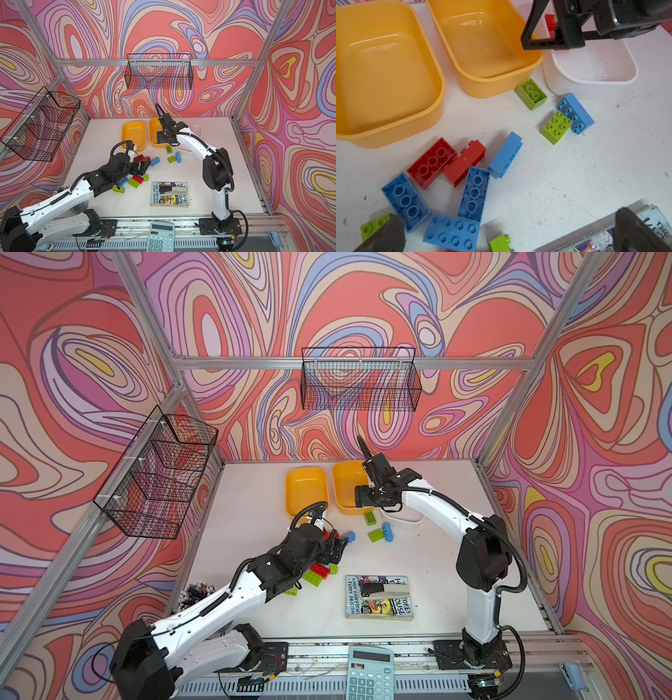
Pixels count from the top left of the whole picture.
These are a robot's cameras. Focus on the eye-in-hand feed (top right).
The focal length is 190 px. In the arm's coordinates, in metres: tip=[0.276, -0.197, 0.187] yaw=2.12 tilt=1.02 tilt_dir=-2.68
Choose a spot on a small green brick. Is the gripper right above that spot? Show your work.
Small green brick: pixel (531, 93)
Going straight down, the gripper lands at: (473, 236)
Gap right in the picture: about 0.097 m
Gap up in the picture: about 0.215 m
Picture right, in the arm's axes = (cos(yaw), sin(yaw)) = (cos(2.12), sin(2.12)) = (-0.522, 0.853)
Picture up, in the arm's axes = (-sin(yaw), cos(yaw)) = (-0.853, -0.522)
Move = gap right * picture right + gap up * picture up = 0.097 * (-0.522, 0.853) + 0.215 * (-0.853, -0.522) = (-0.234, -0.029) m
New position = tip + move = (0.276, -0.197) + (-0.234, -0.029) = (0.042, -0.226) m
Length of the move = sqrt((-0.234)^2 + (-0.029)^2) = 0.236 m
Lined up (within 0.02 m)? 0.236 >= 0.02, so no
